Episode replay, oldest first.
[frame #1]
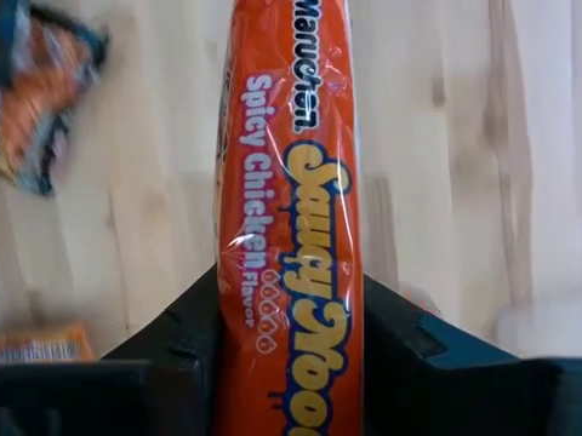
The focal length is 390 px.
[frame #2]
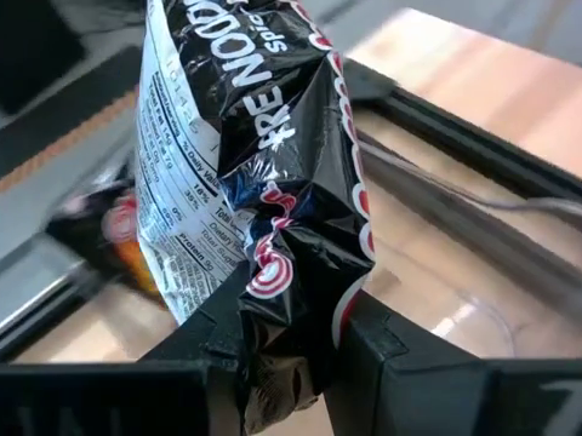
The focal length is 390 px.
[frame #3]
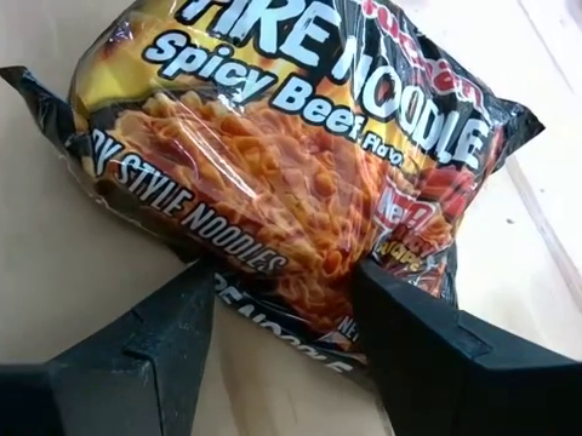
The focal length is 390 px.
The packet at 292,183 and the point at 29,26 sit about 8cm from each other.
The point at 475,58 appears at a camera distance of 20cm.
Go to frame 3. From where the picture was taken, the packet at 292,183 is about 9cm away.
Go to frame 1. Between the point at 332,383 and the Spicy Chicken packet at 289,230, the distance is 3cm.
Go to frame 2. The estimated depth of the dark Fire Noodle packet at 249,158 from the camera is 9cm.
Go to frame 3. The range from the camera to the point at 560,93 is 22cm.
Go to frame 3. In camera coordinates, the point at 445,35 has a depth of 19cm.
